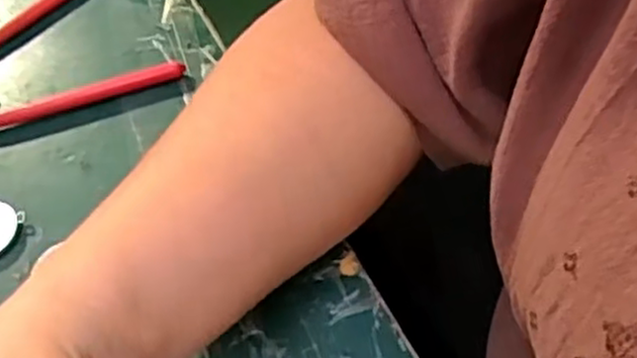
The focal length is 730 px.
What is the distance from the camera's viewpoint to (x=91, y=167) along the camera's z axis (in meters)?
0.351

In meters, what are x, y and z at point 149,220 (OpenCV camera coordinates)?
(-0.054, 0.013, 0.241)

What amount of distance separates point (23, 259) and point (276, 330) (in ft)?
0.383

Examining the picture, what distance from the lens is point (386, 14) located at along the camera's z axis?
280 mm

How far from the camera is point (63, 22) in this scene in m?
0.403

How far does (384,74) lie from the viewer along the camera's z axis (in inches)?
11.40

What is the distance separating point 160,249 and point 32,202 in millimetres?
130

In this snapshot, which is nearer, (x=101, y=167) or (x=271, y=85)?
(x=271, y=85)

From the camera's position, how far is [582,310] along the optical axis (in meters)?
0.218

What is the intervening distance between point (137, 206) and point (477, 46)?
0.132 meters

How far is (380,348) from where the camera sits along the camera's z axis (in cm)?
28.9

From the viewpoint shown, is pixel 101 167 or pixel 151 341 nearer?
pixel 151 341

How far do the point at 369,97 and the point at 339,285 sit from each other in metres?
0.079

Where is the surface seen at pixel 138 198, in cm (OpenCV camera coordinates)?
(-6.0, 0.6, 25.0)

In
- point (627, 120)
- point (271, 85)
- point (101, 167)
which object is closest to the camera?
point (627, 120)

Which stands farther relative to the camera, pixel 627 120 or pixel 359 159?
pixel 359 159

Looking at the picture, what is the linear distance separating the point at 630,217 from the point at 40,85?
0.304 meters

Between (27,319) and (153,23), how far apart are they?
0.769 feet

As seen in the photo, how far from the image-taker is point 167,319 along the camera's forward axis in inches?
9.31

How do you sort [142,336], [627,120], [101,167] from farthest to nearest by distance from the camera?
[101,167] → [142,336] → [627,120]

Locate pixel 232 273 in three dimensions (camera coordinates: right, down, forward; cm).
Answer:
(-2.9, 3.2, 25.7)

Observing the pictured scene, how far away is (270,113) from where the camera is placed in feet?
0.909

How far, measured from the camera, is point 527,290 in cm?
25.0
